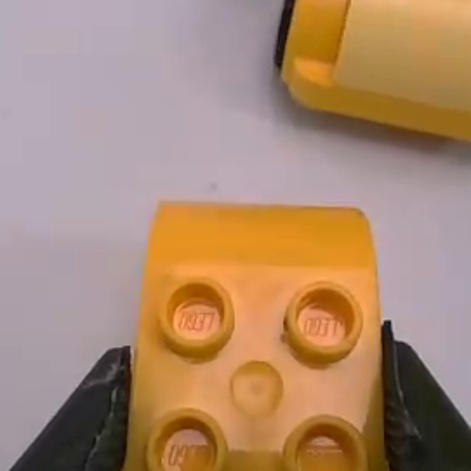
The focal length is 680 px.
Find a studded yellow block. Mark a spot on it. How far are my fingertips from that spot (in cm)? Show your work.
Where the fingertips would meet: at (235, 390), depth ≈ 9.5 cm
Studded yellow block: at (254, 457), depth ≈ 8.2 cm
Forward = object depth − fingertip depth = 8.2 − 9.5 = -1.3 cm
Right of the fingertips ≈ 0.2 cm
Down from the fingertips ≈ 0.4 cm
Distance = √(forward² + right² + down²) = √((-1.3)² + 0.2² + 0.4²) = 1.4 cm
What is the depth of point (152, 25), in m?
0.19
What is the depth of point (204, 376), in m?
0.09
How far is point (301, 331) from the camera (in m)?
0.09
